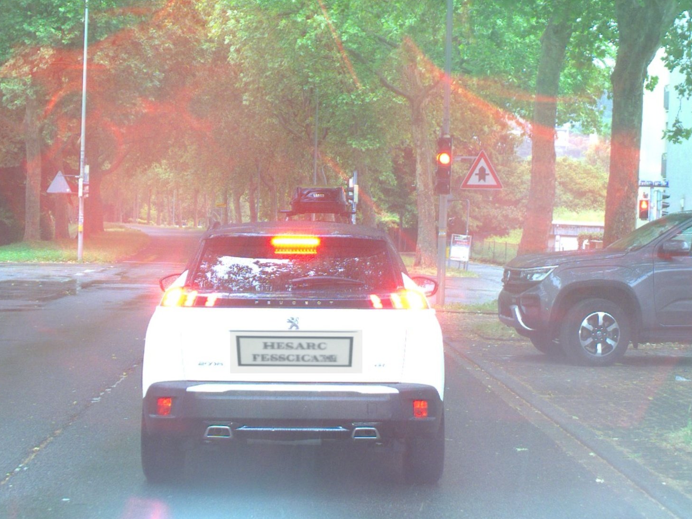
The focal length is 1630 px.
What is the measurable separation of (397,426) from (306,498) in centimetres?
63

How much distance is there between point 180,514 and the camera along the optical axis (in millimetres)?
8914

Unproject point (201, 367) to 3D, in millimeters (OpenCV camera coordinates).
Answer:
(-795, 592, 8965)

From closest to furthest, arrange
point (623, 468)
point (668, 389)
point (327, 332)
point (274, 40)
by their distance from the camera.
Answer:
1. point (327, 332)
2. point (623, 468)
3. point (668, 389)
4. point (274, 40)

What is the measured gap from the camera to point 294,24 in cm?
4849

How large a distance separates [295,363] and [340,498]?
0.78m

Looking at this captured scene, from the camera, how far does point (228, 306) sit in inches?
358

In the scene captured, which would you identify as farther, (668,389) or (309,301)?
(668,389)

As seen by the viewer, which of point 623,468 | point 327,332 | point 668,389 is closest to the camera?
point 327,332

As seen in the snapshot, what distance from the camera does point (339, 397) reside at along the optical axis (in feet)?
29.3

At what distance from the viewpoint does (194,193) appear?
896 cm

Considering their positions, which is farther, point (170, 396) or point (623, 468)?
point (623, 468)

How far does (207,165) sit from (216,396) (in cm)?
127

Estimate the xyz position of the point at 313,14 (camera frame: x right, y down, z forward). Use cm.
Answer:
(-98, -725, 4852)

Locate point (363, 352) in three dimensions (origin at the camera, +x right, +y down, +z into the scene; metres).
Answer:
(0.09, 0.51, 8.96)

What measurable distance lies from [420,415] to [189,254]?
1565 millimetres

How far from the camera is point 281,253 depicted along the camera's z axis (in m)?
9.04

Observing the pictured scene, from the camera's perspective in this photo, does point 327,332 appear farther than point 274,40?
No

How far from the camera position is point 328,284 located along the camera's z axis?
8946mm

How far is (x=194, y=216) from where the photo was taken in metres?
9.00

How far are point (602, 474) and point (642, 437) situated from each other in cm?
171

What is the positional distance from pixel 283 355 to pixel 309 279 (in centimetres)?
45

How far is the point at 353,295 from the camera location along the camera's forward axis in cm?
897
